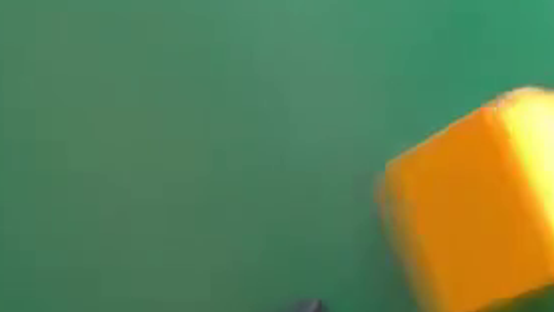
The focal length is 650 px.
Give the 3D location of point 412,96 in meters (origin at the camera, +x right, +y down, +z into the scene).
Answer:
(0.027, -0.012, 0.128)

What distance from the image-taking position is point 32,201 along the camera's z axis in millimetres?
131

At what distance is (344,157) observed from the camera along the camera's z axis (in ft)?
0.413

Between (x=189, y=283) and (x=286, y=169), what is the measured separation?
0.089ft

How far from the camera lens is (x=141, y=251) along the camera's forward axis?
12.6 centimetres

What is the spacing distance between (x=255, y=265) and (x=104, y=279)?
27 mm

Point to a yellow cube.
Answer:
(511, 205)

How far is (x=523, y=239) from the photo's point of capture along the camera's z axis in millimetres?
97

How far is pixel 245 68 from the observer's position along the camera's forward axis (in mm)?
134

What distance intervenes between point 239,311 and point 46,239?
3.7cm

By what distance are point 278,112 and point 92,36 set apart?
3.9 cm

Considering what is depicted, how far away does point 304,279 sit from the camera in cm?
12.0

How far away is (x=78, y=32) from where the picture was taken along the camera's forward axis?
14.0 cm

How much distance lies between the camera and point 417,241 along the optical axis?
114 millimetres

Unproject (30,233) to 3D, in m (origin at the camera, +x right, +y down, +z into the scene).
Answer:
(-0.043, 0.014, 0.129)
